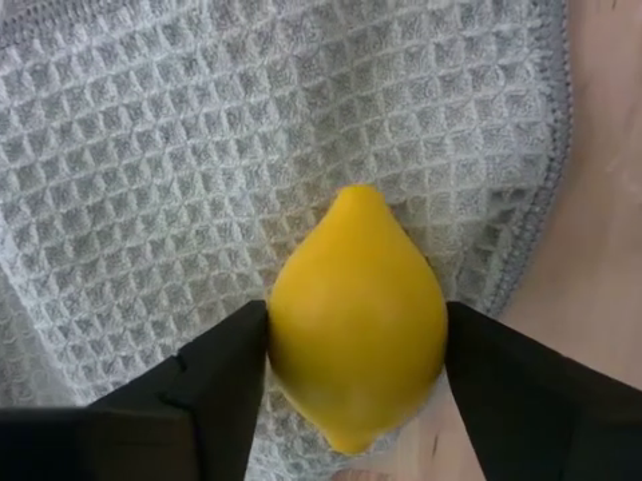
Check the wrist cam and decide if the hand goes up or down to aim at the grey-blue waffle cloth near (151, 201).
(a) down (b) up
b
Distance from the end of the fingers to the yellow lemon near (357, 328), please.
21 mm
How far must I push the gripper forward so the fingertips line up with the grey-blue waffle cloth near (151, 201)?
21 mm
quick check: the grey-blue waffle cloth near (151, 201) left or right of the tool tip
(a) right (b) left
b
